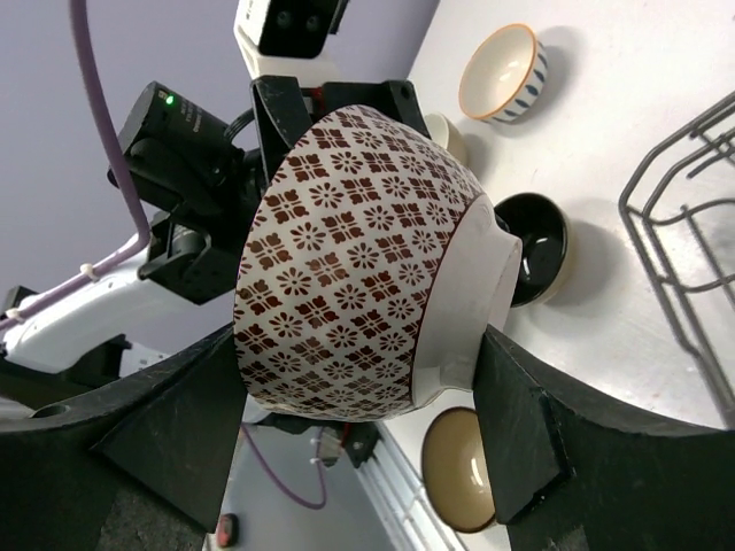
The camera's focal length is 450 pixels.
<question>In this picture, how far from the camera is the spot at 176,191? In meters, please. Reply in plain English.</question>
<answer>Its depth is about 0.280 m.</answer>
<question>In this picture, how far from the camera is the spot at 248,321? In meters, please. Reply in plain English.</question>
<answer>Its depth is about 0.112 m.</answer>
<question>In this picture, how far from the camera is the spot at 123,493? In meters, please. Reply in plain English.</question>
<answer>Its depth is about 0.074 m.</answer>
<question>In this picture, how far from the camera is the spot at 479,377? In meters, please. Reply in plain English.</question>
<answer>Its depth is about 0.132 m.</answer>
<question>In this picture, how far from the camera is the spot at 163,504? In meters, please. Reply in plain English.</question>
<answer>Its depth is about 0.087 m.</answer>
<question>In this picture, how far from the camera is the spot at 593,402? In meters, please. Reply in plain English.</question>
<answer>Its depth is about 0.082 m.</answer>
